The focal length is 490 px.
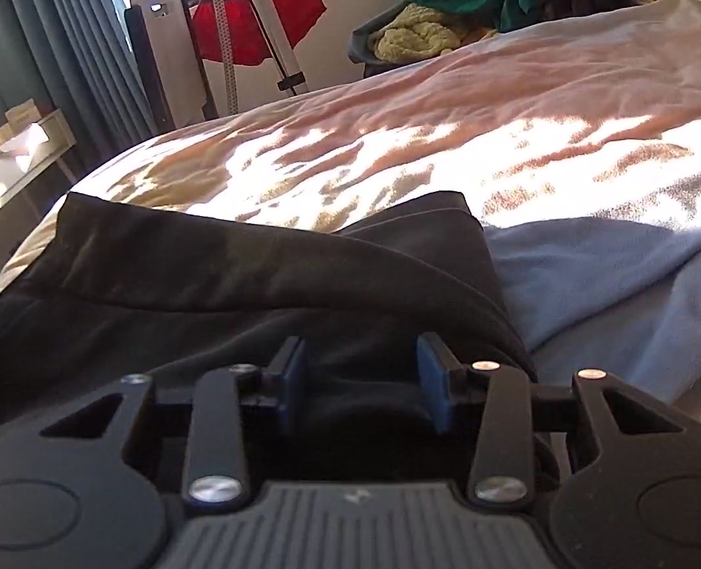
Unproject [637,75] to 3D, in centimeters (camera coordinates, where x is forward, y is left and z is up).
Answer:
(39.2, -28.7, 20.1)

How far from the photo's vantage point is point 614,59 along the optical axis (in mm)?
424

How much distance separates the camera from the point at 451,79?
0.48m

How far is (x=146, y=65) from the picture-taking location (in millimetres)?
904

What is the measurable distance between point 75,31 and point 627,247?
74.86 inches

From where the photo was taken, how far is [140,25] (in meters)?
0.85

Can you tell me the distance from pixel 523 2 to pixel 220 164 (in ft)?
3.32

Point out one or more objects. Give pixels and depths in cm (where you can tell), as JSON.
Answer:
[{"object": "black jeans", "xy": [234, 286]}, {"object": "bed", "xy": [580, 142], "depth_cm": 33.9}]

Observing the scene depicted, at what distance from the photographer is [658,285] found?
0.21 meters

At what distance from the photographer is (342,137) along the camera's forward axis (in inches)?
18.86

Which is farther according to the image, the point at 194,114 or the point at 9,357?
the point at 194,114

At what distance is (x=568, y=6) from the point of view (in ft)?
3.37

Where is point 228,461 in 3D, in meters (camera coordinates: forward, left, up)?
(0.066, 0.018, -0.026)

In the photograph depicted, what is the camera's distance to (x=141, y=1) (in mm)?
844

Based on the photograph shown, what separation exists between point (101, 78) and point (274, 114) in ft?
4.61

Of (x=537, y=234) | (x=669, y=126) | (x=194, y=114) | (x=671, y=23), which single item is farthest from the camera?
(x=194, y=114)

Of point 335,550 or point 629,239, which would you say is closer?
point 335,550

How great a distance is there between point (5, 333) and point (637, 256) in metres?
0.33
